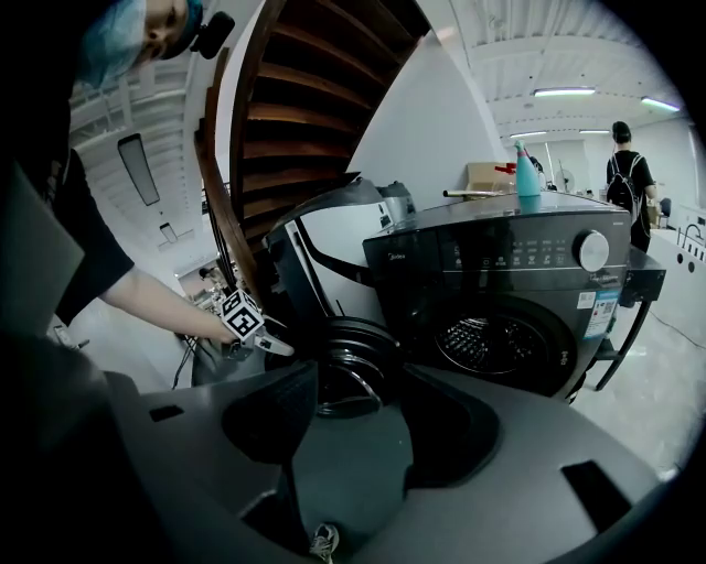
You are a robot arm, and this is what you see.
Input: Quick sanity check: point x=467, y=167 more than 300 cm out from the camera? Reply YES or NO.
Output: NO.
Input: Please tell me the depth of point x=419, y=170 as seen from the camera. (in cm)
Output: 135.8 cm.
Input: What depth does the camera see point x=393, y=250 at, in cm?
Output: 38.3 cm.
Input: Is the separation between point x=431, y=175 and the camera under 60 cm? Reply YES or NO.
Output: NO.
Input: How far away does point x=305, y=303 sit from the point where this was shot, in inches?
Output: 37.4 in.
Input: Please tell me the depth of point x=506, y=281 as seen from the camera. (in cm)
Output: 24.7 cm.
